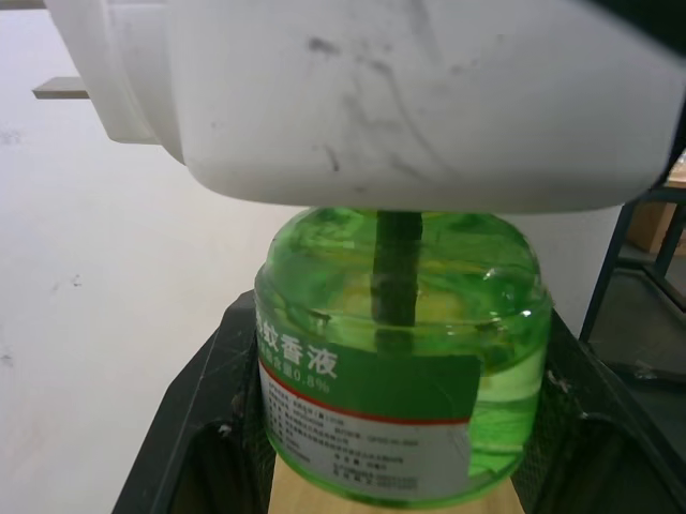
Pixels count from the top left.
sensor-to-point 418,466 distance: 56 mm.
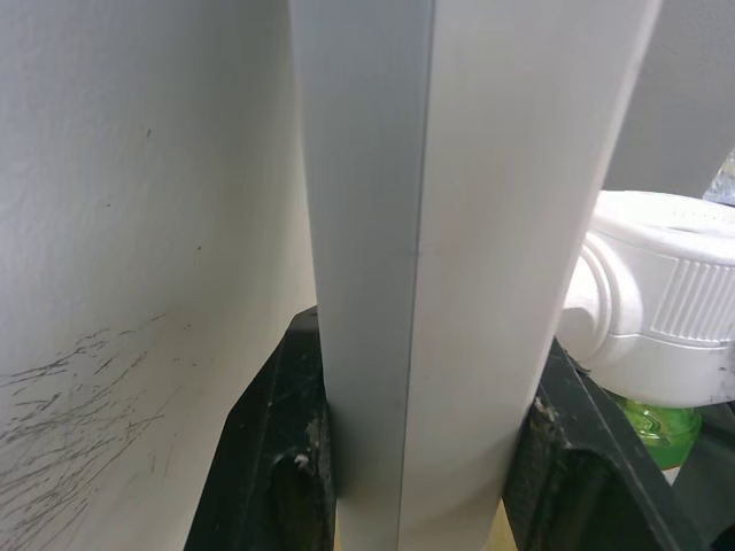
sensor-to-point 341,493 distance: 70 mm.
